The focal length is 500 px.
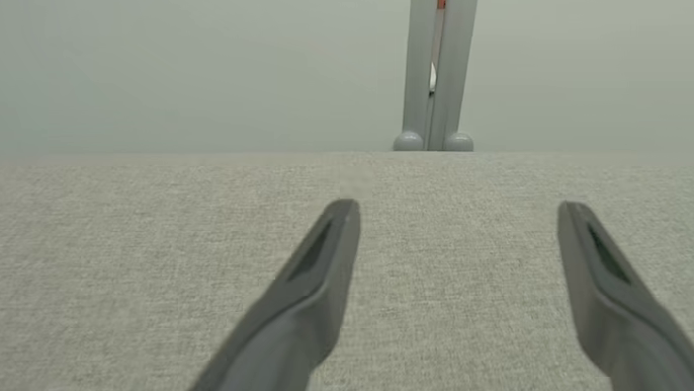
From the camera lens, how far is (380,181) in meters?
0.292

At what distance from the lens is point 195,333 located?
0.191m

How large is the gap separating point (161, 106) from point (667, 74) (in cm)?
66.1

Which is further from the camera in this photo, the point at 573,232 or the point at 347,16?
the point at 347,16

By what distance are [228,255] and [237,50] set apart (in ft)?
1.354

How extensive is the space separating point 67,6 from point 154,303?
0.476m

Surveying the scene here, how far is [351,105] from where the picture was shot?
0.630 meters

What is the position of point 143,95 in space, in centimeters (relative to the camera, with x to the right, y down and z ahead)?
(-22.9, -11.5, 61.1)

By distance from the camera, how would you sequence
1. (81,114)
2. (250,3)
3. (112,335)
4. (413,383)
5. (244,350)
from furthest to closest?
(81,114)
(250,3)
(112,335)
(413,383)
(244,350)

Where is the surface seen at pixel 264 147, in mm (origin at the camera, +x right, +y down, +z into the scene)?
(-101, -61, 651)

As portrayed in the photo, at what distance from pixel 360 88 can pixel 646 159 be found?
36.4 centimetres

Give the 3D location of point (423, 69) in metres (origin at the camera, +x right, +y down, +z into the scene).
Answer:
(0.096, -0.158, 0.608)

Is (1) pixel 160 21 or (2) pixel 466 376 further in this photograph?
(1) pixel 160 21

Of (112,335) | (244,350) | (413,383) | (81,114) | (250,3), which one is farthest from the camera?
(81,114)

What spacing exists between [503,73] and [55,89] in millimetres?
522

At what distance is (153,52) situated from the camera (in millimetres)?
585

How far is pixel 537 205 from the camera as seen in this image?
26.7 cm

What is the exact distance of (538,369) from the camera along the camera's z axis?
0.557 feet

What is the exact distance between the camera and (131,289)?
21.2cm

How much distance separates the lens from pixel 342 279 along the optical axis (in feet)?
0.305

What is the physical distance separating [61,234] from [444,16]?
0.471 meters

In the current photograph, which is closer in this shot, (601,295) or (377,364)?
(601,295)

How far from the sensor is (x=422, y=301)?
200mm
